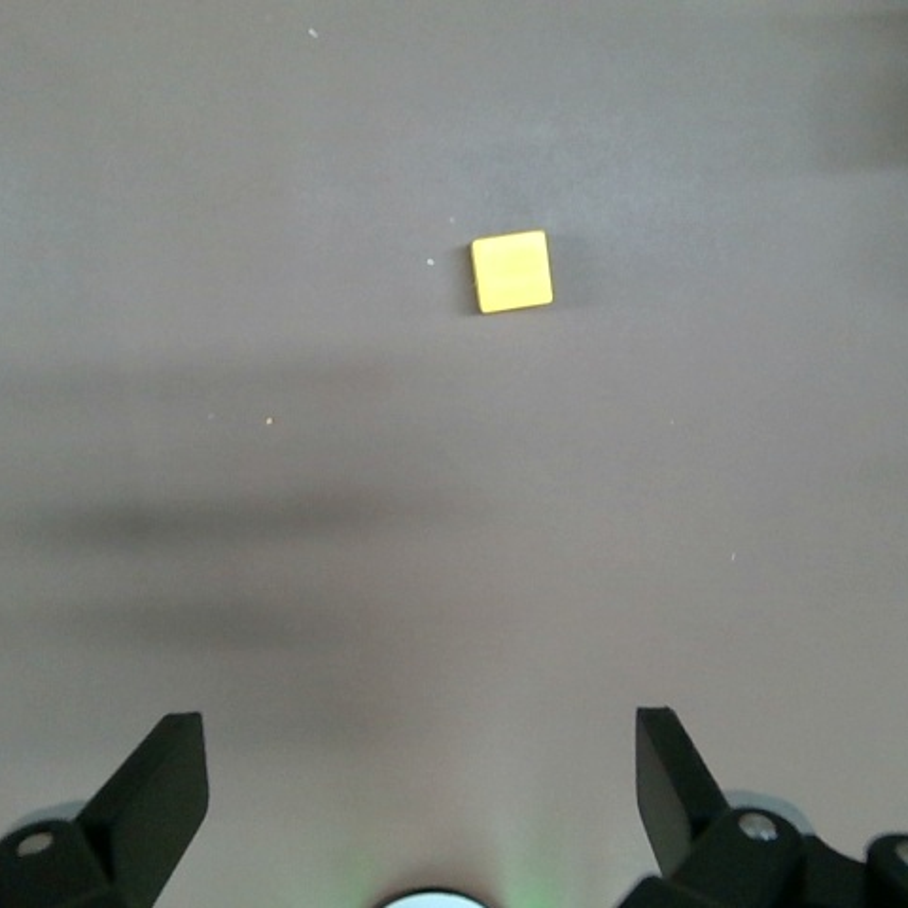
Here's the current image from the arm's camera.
1. Grasp planning: width of the yellow block? Roughly is fine. Reply in plain English.
For the yellow block, the width is 2in.
2. Give the depth of the yellow block relative to the camera. Roughly is fine. Reply in plain English.
The camera depth at the yellow block is 20in.
